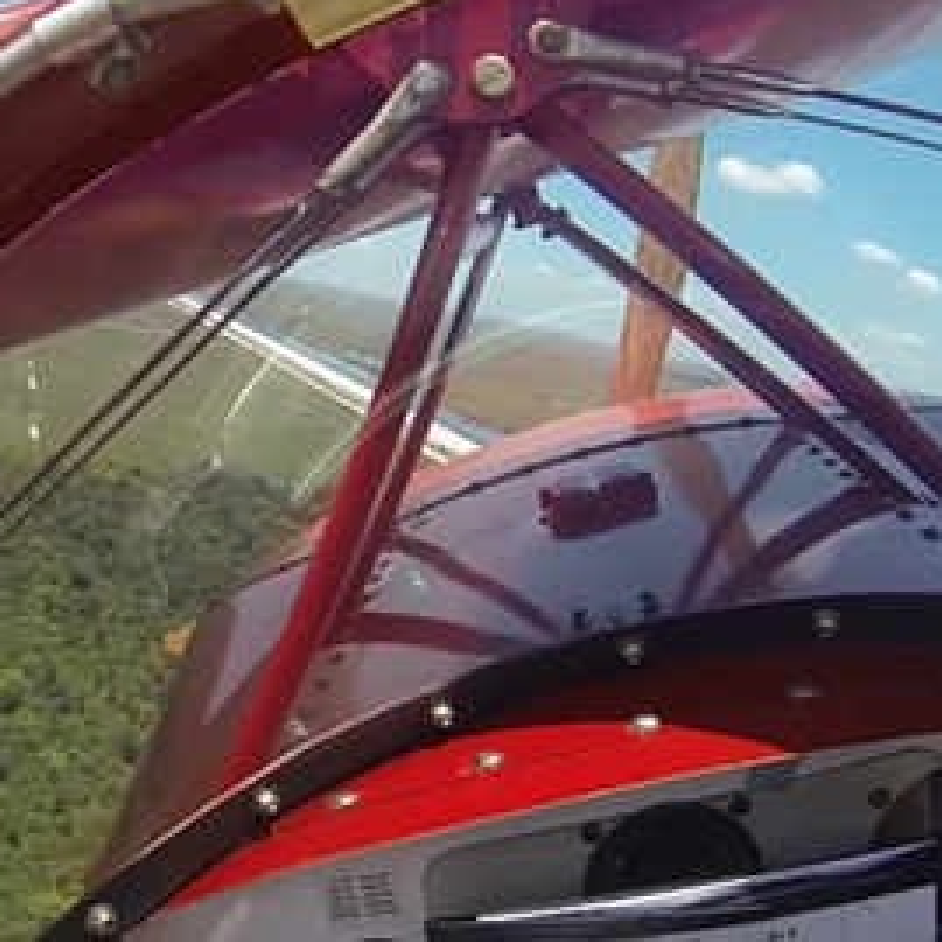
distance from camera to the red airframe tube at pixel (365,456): 6.8 feet.
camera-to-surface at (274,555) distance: 7.1 feet.
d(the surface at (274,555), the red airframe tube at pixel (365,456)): 0.4 feet.
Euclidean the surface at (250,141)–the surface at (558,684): 1.4 feet.
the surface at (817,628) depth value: 6.5 feet.
